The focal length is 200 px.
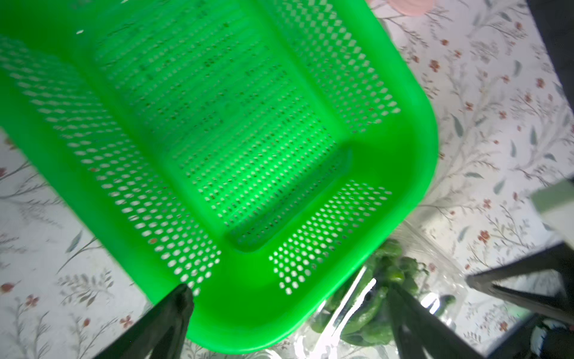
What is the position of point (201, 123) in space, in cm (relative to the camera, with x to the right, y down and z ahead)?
(-10.0, -6.2, 23.8)

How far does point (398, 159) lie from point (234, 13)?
252 millimetres

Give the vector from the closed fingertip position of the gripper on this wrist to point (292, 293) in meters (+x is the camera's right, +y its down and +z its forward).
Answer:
(0.005, 0.043, 0.079)

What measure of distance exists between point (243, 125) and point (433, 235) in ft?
0.985

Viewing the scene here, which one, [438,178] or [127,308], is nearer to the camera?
[127,308]

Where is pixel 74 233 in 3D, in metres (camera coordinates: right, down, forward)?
(-0.229, 0.055, 0.216)

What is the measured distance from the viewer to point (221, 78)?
9.56 inches

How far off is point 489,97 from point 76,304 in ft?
1.970

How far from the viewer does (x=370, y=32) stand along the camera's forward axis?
0.572 feet

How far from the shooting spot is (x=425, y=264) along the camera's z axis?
0.284m

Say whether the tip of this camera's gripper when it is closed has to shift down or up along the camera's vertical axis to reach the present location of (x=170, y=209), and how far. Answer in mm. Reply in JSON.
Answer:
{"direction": "up", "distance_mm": 22}

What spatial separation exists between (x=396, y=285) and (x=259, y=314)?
0.401 feet

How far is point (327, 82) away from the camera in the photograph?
23.8 centimetres

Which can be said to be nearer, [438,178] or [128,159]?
[128,159]

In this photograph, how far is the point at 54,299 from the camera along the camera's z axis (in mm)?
212

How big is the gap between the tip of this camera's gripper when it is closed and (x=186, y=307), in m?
0.046

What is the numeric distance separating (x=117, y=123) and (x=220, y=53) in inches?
5.31

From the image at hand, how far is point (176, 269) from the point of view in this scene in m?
0.160

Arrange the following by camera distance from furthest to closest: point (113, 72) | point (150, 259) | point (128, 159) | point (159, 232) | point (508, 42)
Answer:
1. point (508, 42)
2. point (113, 72)
3. point (128, 159)
4. point (159, 232)
5. point (150, 259)

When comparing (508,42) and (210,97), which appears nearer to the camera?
(210,97)

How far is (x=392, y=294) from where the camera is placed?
0.089 metres

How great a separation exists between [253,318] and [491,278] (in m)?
0.228

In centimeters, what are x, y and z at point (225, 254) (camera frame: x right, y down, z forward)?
(-6.9, 8.1, 22.9)

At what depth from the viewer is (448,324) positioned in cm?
28.8

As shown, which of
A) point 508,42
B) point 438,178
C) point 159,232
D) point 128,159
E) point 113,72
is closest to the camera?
point 159,232

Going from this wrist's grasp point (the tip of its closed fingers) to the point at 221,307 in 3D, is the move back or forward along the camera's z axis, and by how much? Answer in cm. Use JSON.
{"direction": "forward", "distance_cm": 7.2}

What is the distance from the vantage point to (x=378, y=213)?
187 millimetres
